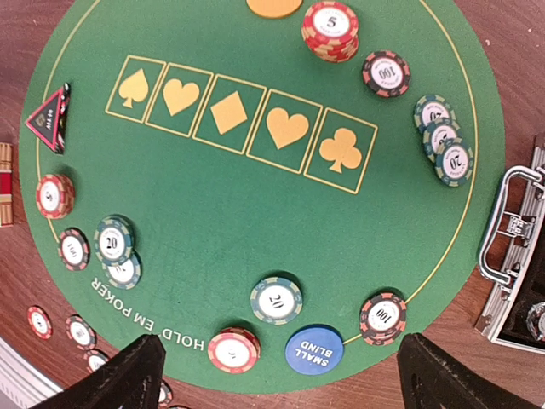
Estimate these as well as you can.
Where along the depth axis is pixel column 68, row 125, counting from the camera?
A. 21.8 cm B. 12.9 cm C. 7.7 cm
A
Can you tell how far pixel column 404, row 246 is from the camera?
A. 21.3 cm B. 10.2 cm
A
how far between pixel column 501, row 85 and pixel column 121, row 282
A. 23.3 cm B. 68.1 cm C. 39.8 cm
C
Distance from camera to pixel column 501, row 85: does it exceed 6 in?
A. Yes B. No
A
